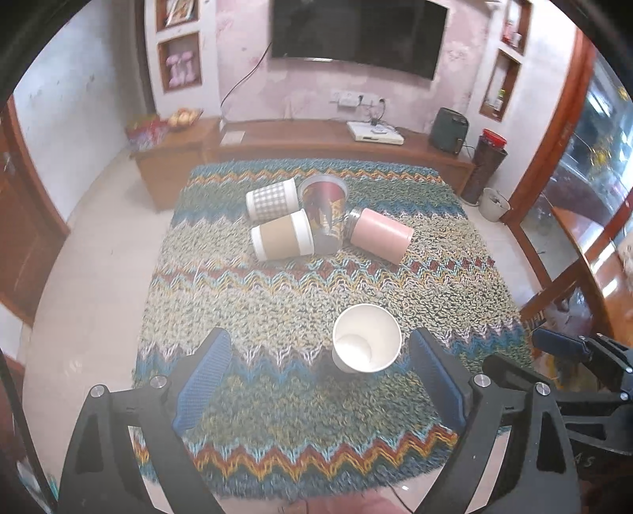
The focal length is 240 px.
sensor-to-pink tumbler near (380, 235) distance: 14.1 inches
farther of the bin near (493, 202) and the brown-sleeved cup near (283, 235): The bin
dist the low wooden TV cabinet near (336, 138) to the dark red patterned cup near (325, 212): 45.3 inches
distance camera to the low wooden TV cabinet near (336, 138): 51.1 inches
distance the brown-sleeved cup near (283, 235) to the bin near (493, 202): 71.3 inches
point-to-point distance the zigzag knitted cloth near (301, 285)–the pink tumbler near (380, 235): 5.5 inches
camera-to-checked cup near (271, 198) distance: 15.3 inches
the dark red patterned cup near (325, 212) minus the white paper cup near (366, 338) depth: 2.4 inches
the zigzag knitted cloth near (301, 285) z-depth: 14.1 inches
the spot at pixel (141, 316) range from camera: 36.8 inches
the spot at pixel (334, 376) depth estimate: 11.2 inches
